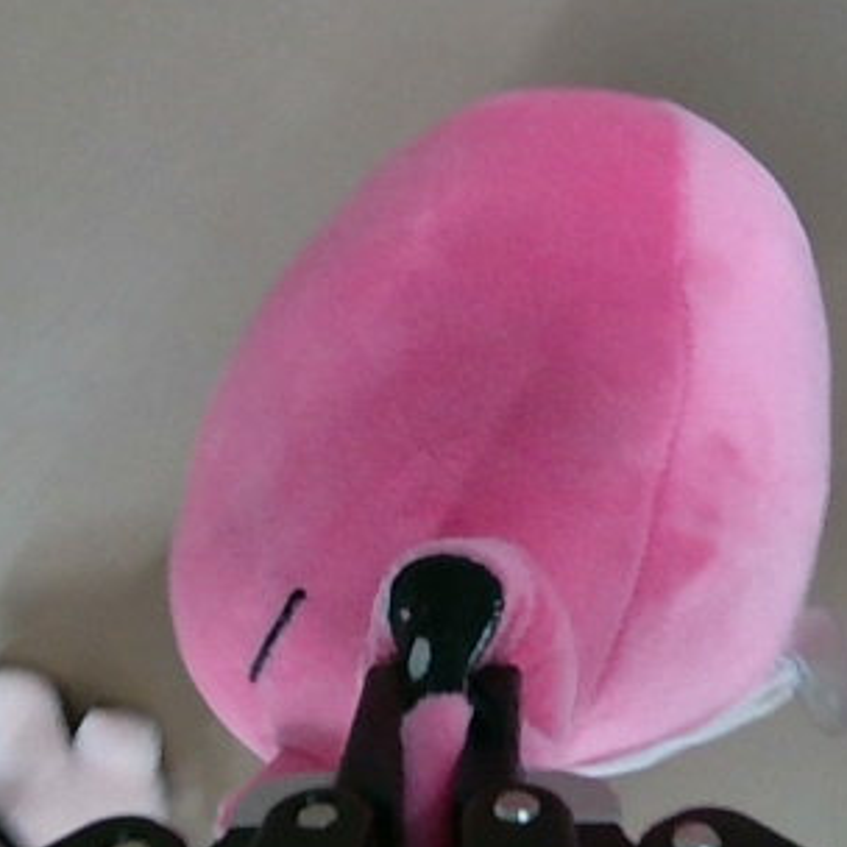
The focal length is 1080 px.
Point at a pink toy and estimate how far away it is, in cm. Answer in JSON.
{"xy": [541, 366], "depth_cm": 17.9}
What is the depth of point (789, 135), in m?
0.40
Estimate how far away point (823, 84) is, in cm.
39.6
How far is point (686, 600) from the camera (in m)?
0.17
